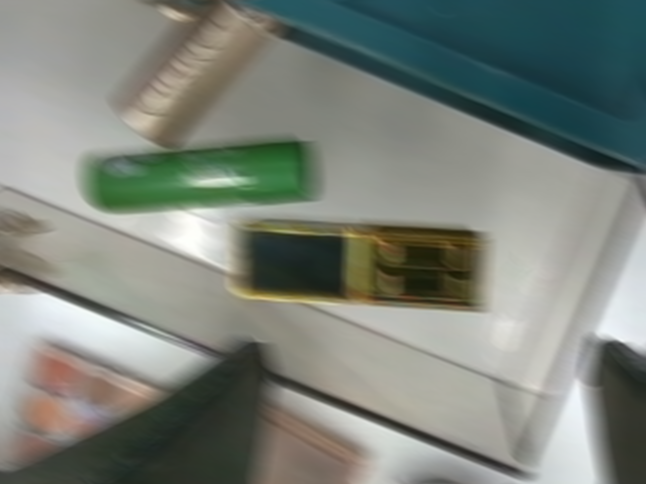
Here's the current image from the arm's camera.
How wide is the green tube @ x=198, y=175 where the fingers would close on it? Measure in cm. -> 1.8 cm
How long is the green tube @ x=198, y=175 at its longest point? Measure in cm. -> 7.0 cm
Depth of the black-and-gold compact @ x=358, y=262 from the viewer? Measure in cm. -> 23.2 cm
